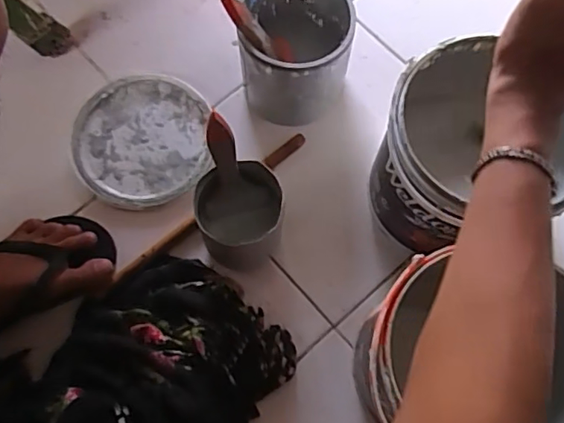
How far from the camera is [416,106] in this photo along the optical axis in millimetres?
606

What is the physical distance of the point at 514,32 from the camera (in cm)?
32.1

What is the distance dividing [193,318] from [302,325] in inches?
4.86

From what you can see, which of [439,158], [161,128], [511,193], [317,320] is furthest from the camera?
[161,128]

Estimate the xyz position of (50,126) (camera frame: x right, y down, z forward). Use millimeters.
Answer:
(-275, -101, 641)

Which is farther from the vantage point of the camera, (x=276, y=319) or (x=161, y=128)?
(x=161, y=128)

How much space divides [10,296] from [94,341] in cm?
10.4

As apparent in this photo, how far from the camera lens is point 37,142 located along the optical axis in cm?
63.5

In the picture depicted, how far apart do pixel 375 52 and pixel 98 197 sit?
396 mm

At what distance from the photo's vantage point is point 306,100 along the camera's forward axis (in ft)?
2.050

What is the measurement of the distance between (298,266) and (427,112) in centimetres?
22.3

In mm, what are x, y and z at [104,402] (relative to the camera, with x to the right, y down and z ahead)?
(-178, 192, 544)

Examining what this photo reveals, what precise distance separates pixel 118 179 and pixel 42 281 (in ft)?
0.486

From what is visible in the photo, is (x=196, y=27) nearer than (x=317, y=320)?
No

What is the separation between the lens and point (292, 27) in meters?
0.667

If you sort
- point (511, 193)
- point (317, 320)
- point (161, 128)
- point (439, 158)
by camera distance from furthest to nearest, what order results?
point (161, 128), point (317, 320), point (439, 158), point (511, 193)

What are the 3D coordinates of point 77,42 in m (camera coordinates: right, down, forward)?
(-0.267, -0.220, 0.704)

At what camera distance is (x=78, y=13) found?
72.8 centimetres

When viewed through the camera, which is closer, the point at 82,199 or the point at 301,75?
the point at 301,75

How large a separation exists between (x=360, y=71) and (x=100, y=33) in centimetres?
34.4

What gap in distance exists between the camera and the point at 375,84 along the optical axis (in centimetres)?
72.6

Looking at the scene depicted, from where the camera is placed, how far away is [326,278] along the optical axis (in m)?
0.622

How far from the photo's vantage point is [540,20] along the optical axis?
31.0 centimetres
